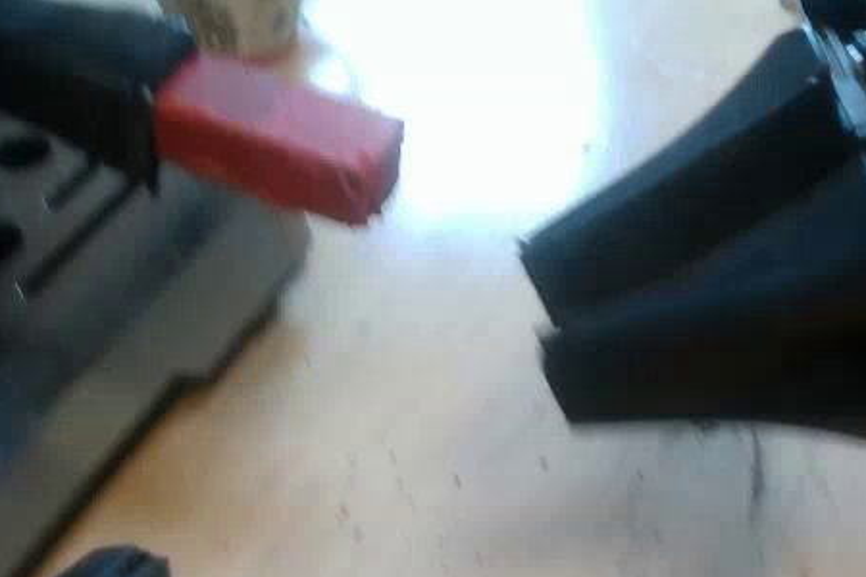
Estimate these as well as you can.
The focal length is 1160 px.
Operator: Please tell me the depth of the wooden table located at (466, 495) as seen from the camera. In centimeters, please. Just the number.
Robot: 36.1
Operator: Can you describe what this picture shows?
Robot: A blurry close-up shows a red block at the end of a dark gripper on the left, other black jaws on the right, and a grey object on a pale, shiny tabletop.
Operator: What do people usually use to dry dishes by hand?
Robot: A dish towel
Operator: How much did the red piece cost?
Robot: Can't tell from the photo
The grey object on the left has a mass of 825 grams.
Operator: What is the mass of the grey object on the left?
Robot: Its mass is 825 grams.
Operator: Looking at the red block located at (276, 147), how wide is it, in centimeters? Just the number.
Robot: 2.4
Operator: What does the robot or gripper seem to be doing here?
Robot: Handling a red block
